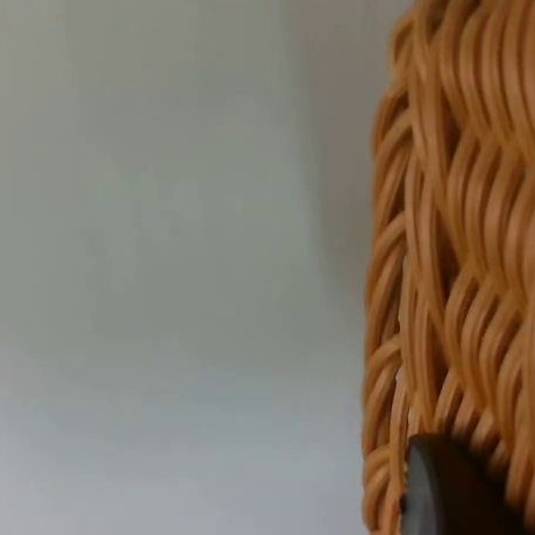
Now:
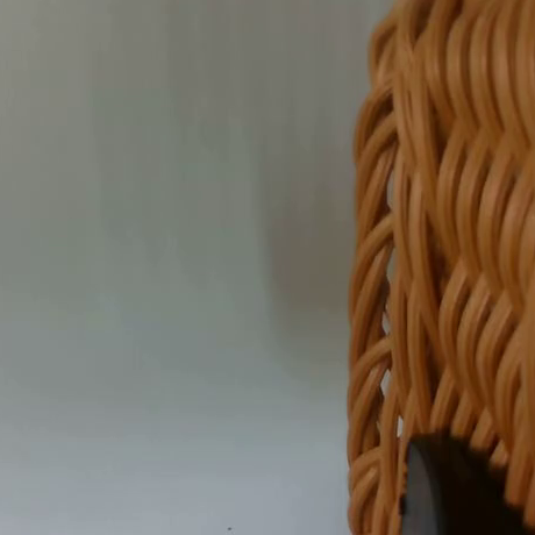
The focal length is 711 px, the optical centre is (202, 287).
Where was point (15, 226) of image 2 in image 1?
out of view
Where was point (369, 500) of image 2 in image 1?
moved
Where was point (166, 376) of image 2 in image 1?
[123, 429]
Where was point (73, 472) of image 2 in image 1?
[45, 524]
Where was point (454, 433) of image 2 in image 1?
moved
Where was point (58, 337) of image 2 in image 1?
[7, 413]
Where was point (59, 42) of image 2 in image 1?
out of view
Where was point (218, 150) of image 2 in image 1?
[140, 216]
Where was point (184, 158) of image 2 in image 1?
[105, 231]
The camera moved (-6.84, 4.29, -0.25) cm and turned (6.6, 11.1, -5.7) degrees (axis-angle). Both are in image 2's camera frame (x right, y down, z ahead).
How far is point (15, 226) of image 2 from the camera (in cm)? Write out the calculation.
Same point in image 1: out of view, so can't triangulate
Depth by eye ≈ 20.1 cm
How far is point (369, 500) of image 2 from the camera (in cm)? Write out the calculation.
Same point in image 1: it moved, so can't triangulate
Depth by eye ≈ 15.8 cm
